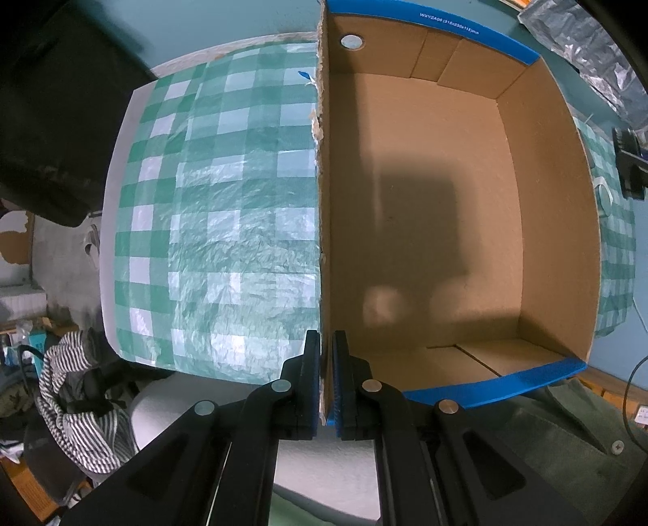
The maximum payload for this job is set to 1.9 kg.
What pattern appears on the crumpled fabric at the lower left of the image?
Dark and light stripes

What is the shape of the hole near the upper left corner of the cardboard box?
The hole is oval.

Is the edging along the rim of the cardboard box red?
No, the edging along the rim of the cardboard box is blue.

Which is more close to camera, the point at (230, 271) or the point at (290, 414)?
The point at (290, 414)

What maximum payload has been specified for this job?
1.9 kg

